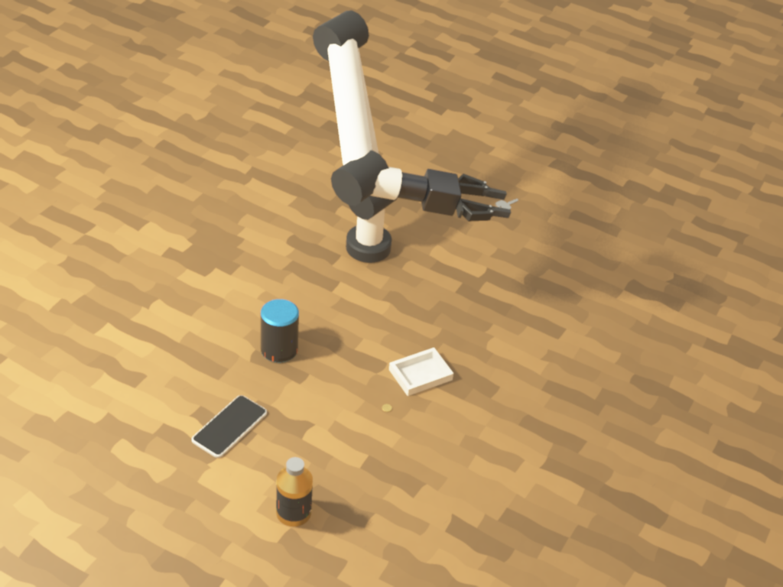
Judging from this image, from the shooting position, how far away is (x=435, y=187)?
2.311 meters

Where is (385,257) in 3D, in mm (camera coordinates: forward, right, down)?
(2706, -14, -78)

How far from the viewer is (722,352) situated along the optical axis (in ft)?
8.470

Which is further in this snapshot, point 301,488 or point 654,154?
point 654,154

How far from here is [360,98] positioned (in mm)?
2359

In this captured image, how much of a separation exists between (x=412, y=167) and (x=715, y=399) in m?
0.909

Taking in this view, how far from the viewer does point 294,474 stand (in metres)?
2.116

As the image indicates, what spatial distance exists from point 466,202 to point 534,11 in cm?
135.1

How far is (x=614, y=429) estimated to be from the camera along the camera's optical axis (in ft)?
7.899

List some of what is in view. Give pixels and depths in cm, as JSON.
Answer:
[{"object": "phone", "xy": [229, 426], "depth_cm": 233.3}, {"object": "tray", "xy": [420, 371], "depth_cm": 247.7}]

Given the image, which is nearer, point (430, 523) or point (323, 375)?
point (430, 523)

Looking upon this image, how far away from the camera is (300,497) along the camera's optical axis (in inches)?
84.14

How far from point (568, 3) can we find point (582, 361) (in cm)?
140.7

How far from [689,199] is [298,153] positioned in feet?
3.033

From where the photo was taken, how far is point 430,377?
97.12 inches

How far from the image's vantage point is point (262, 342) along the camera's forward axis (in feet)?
8.042

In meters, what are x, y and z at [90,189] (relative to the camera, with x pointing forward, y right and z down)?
(2.811, -0.673, -0.232)

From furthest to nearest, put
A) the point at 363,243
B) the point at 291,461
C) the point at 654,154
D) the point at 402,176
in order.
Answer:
the point at 654,154 > the point at 363,243 > the point at 402,176 > the point at 291,461
